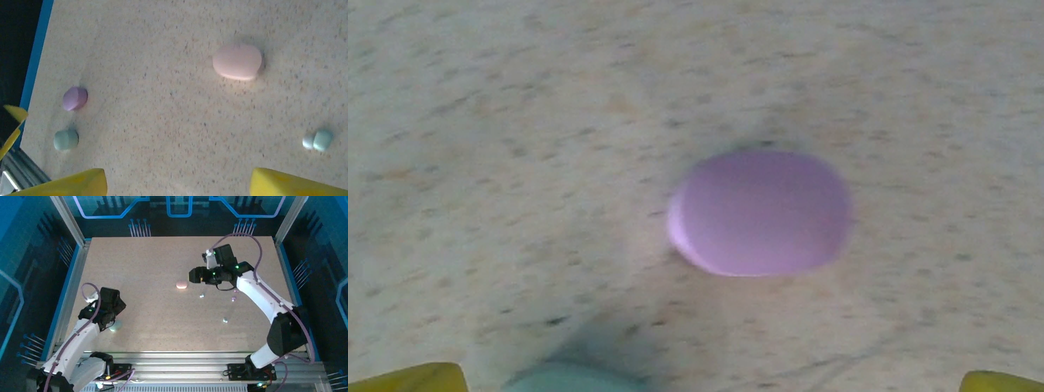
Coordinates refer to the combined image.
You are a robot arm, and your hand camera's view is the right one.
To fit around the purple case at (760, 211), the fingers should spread 4.0 cm.
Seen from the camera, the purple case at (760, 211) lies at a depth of 17.5 cm.
